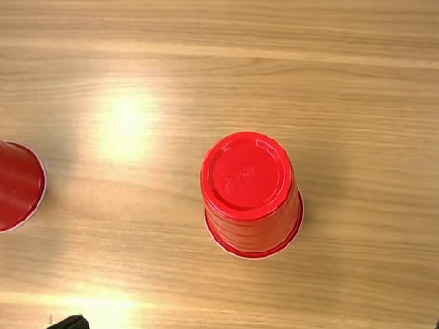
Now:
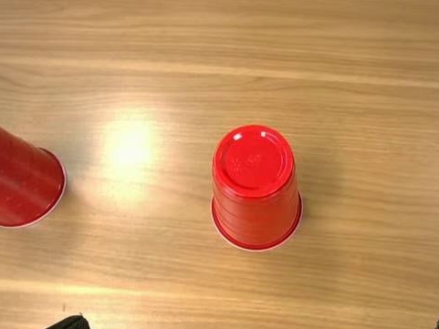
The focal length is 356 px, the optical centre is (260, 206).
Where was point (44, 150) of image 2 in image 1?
[19, 147]
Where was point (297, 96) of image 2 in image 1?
[299, 81]
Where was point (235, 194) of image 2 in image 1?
[225, 215]
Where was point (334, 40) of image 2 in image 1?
[342, 13]
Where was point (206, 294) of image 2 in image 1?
[200, 306]
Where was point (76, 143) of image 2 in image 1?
[55, 138]
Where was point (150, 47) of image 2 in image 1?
[133, 24]
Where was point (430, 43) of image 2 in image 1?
out of view
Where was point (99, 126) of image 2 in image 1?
[80, 118]
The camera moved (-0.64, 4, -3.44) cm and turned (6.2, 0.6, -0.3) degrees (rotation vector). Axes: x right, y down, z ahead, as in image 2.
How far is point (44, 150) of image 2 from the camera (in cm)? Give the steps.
Same point in image 1: (19, 147)
Lens distortion: small
Corrected for the turn = (19, 147) rotated by (-6.2, -0.6, 0.3) degrees = (17, 184)
Disparity in y = 184 - 150 = 34 px
Pixels from centre = 184 - 206 = -22 px
Depth = (focal length · move down - pixels from centre · move ahead) / disparity = (356 · 4 - (-22) · (-3.44)) / 34 = (1424 - 75.68) / 34 = 1348.32 / 34 = 39.7 cm
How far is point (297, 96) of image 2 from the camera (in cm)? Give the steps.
Same point in image 1: (299, 81)
Lens distortion: small
Corrected for the turn = (299, 81) rotated by (-6.2, -0.6, 0.3) degrees = (295, 123)
Disparity in y = 123 - 96 = 27 px
Pixels from centre = 123 - 206 = -83 px
Depth = (focal length · move down - pixels from centre · move ahead) / disparity = (356 · 4 - (-83) · (-3.44)) / 27 = (1424 - 285.52) / 27 = 1138.48 / 27 = 42.2 cm
